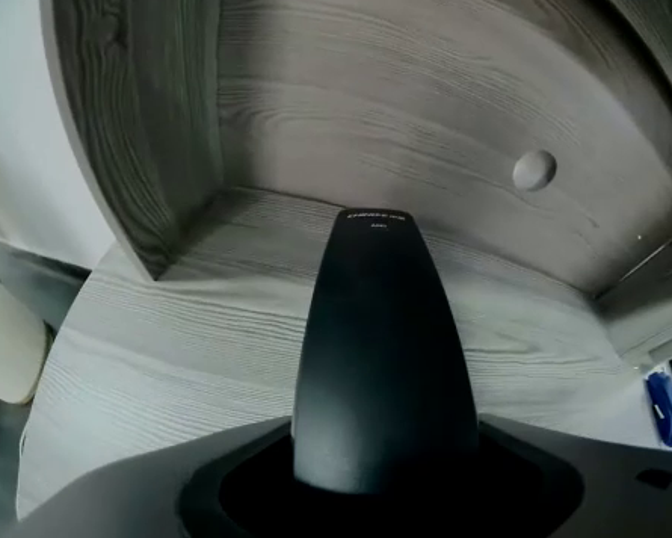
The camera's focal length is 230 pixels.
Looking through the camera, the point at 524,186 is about 0.184 m away.
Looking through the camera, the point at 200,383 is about 0.120 m away.
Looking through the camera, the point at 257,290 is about 0.166 m away.
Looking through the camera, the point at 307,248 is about 0.201 m away.
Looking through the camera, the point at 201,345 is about 0.135 m away.
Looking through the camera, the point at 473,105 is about 0.150 m away.
